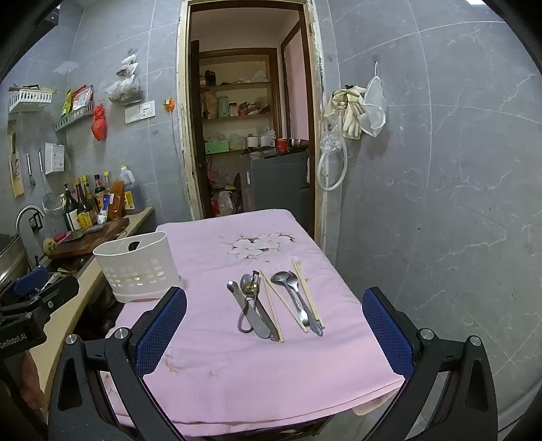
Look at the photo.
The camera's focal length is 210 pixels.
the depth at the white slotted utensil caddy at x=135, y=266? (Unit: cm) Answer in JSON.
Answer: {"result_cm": 33.8}
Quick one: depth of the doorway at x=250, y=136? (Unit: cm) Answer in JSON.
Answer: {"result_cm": 213.3}
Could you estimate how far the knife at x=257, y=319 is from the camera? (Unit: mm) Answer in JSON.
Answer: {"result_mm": 330}
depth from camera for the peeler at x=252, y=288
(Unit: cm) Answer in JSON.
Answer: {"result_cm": 39.9}
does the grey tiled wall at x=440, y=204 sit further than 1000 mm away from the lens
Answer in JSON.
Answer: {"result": false}
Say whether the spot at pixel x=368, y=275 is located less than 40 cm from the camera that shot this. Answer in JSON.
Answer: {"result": false}
